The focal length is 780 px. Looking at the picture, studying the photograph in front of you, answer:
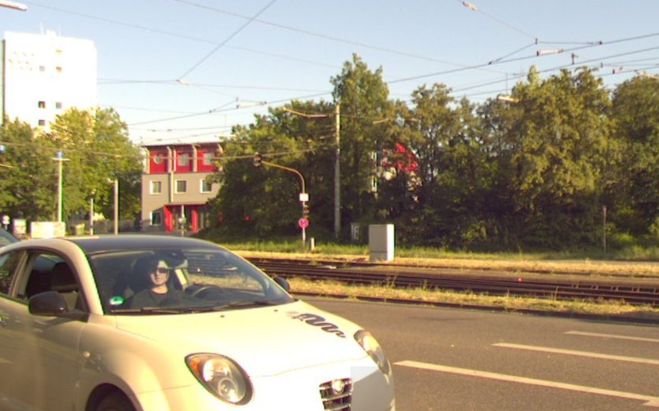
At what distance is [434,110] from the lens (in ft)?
180

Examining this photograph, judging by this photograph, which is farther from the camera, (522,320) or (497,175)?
(497,175)

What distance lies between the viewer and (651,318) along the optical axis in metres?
11.8

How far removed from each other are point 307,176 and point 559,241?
27877 mm

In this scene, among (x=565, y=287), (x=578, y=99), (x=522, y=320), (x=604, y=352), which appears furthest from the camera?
(x=578, y=99)

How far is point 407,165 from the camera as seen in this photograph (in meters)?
55.7

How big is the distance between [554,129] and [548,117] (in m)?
0.81

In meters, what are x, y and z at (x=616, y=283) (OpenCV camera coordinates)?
(8.17, 2.17, 21.48)

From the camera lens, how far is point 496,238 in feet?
160

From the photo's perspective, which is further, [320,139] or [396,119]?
[320,139]

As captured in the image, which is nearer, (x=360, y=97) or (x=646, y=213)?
(x=646, y=213)

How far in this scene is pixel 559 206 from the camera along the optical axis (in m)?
49.0

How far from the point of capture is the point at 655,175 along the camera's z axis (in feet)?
151

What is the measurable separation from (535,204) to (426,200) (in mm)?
11103

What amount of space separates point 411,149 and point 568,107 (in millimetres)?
14258

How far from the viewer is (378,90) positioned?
62.0 metres

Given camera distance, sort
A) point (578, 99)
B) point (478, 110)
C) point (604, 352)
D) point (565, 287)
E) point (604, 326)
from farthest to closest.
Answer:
point (478, 110)
point (578, 99)
point (565, 287)
point (604, 326)
point (604, 352)

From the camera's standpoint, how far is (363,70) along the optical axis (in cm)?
6175

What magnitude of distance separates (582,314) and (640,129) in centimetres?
3821

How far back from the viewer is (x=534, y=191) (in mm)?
45256

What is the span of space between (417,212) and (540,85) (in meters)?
17.3

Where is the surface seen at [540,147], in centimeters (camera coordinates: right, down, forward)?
(1351, -362, 4899)

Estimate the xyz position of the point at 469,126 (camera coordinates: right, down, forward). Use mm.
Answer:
(10551, -5729, 57780)
